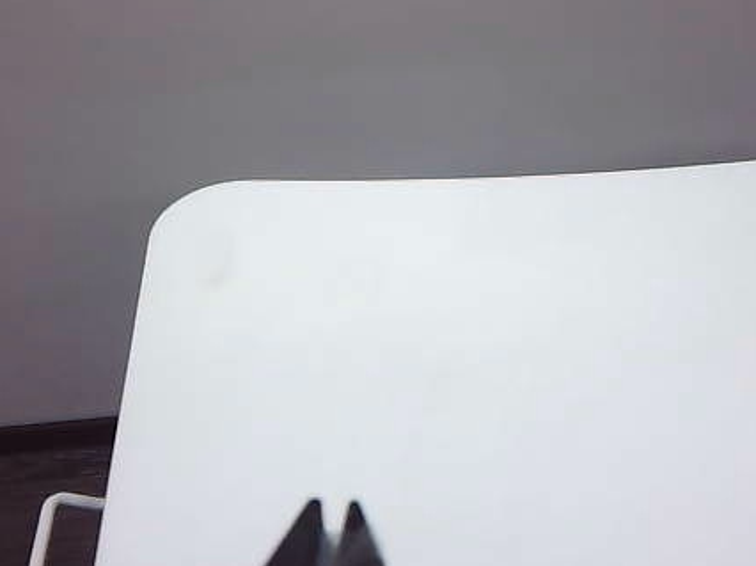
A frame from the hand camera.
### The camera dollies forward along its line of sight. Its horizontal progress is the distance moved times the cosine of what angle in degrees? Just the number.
43

